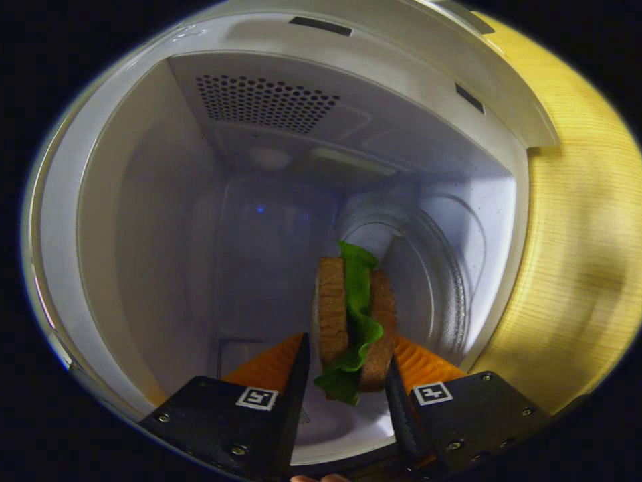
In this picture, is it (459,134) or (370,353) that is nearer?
(459,134)

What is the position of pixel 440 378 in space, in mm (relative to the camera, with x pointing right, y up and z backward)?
(51, -69, -64)

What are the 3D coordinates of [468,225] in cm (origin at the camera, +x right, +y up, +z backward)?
(9.5, 1.2, -11.5)

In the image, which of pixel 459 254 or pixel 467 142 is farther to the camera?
pixel 459 254

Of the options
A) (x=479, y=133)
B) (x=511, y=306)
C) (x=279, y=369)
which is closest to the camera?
(x=479, y=133)

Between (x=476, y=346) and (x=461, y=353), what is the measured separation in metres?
0.013

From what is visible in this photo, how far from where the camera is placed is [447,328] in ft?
0.386

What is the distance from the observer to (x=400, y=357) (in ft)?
0.297

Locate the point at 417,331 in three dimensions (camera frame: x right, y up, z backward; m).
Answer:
(0.074, -0.079, -0.140)

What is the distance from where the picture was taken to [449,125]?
0.058 metres

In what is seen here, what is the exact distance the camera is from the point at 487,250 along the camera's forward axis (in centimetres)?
10.2

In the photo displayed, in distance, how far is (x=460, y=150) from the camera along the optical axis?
7.6 centimetres

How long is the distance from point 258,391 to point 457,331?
127mm

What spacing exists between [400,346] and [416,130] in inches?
4.89

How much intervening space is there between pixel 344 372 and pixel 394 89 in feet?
0.465

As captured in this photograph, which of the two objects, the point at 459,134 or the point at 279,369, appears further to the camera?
the point at 279,369

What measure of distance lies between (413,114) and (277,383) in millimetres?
134

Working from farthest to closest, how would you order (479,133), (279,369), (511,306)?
(511,306) > (279,369) > (479,133)

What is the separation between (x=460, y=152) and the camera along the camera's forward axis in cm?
7.8

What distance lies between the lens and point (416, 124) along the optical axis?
6.7 centimetres

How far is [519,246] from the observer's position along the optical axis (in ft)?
0.303

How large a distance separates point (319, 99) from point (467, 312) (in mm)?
155

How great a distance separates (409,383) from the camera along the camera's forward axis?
0.067m
